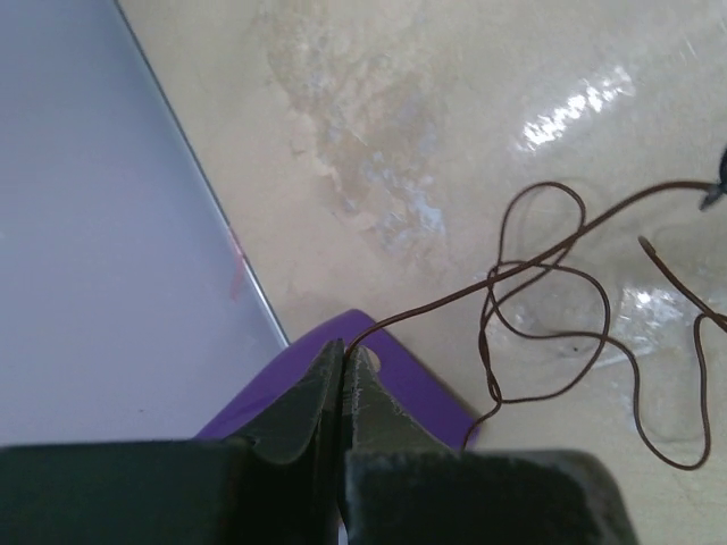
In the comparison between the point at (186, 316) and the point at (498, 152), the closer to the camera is the point at (498, 152).
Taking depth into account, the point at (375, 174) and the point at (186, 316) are 8in apart.
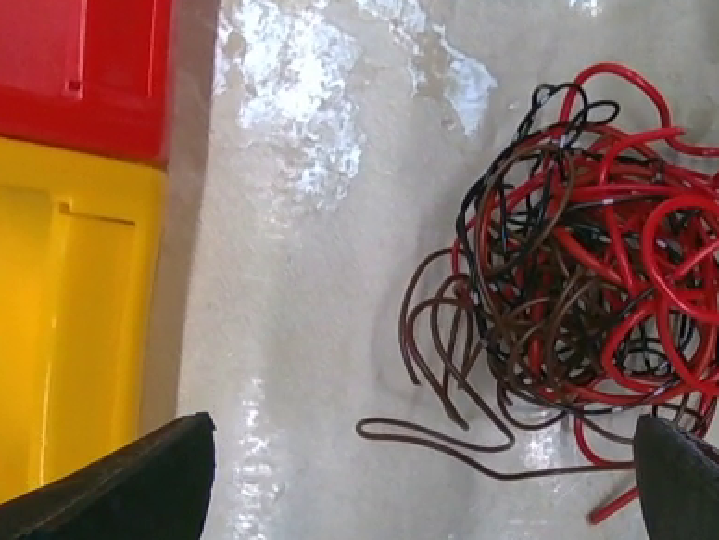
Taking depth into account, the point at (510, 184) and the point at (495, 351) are 2in apart.
